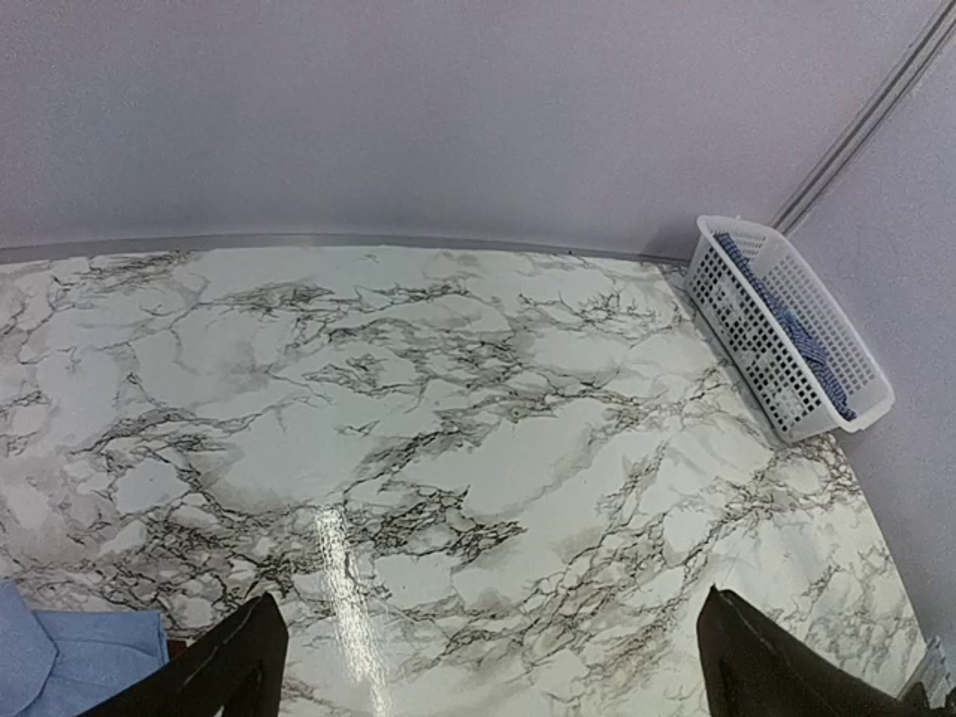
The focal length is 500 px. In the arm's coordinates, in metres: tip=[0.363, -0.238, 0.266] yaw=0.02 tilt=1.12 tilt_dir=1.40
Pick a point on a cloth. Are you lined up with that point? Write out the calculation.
Cloth: pixel (108, 657)
Where the gripper would land if lowered vertically: (354, 672)
Error right in the image ≈ -0.147 m
Error up in the image ≈ -0.023 m, ignoring height (the point only appears above the landing spot because of the viewpoint)
Image right, in the arm's axes = (cos(yaw), sin(yaw)) = (cos(0.02), sin(0.02)) = (1.000, 0.020)
Image up, in the arm's axes = (-sin(yaw), cos(yaw)) = (-0.020, 1.000)
Move = error right × image right + error up × image up = -0.147 × (1.000, 0.020) + (-0.023) × (-0.020, 1.000) = (-0.147, -0.026) m
Target = tip + move = (0.363, -0.238) + (-0.147, -0.026) = (0.216, -0.264) m
Length of the move = √((-0.147)² + (-0.026)²) = 0.149 m
Lined up (within 0.02 m)? 0.149 ≥ 0.02, so no
